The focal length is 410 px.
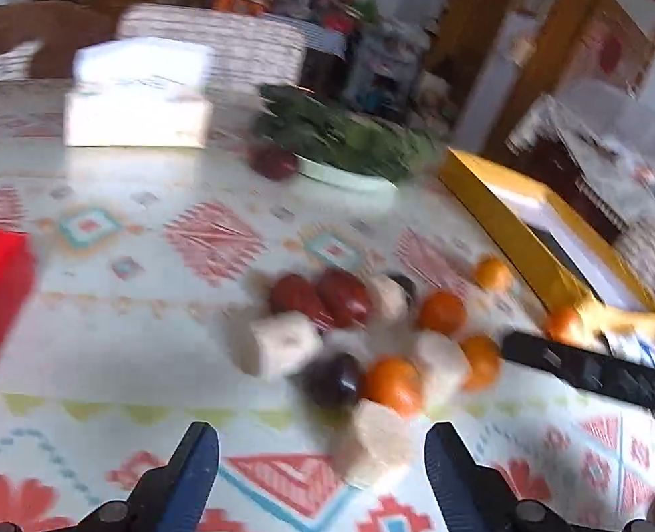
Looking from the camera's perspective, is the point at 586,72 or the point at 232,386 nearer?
the point at 232,386

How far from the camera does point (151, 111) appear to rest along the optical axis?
0.351 meters

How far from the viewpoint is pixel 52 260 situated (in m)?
0.219

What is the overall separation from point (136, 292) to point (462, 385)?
199mm

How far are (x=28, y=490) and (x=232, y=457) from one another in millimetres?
93

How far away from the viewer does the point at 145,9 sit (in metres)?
0.687

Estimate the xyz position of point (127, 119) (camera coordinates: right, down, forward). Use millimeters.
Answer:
(-189, -146, 345)

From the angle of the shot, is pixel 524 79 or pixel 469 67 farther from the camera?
pixel 469 67

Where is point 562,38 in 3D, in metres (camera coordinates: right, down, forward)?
(1.641, -1.685, 2.250)

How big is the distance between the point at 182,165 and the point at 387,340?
0.823ft

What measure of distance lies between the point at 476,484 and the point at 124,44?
0.443 m

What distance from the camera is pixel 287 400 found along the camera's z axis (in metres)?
0.197

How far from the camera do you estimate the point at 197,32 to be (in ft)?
2.486

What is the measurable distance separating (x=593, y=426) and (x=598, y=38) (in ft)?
10.744

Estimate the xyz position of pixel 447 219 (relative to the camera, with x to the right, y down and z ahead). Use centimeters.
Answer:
(13.6, -5.5, 45.3)

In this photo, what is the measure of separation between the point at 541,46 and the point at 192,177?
290.6cm

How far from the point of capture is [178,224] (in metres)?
0.288

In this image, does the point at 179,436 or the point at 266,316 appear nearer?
the point at 179,436

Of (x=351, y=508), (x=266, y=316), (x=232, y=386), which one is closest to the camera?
(x=351, y=508)

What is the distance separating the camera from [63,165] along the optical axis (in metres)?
0.310

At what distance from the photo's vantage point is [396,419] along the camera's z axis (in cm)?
18.1

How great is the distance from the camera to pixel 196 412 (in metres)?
0.174

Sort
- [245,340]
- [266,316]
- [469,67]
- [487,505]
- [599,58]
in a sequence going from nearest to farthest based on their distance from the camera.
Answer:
1. [487,505]
2. [245,340]
3. [266,316]
4. [599,58]
5. [469,67]
